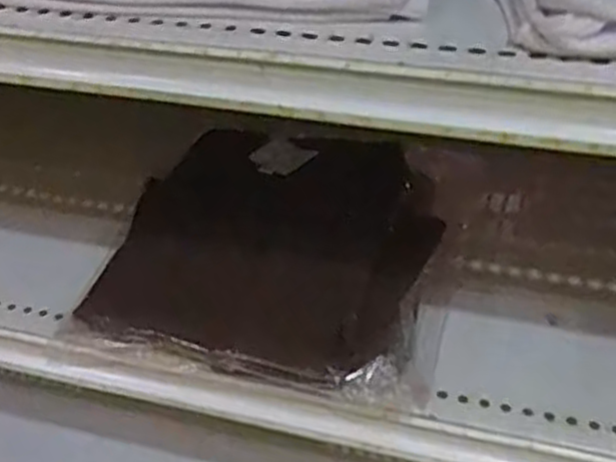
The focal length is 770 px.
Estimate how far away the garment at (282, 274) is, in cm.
54.0
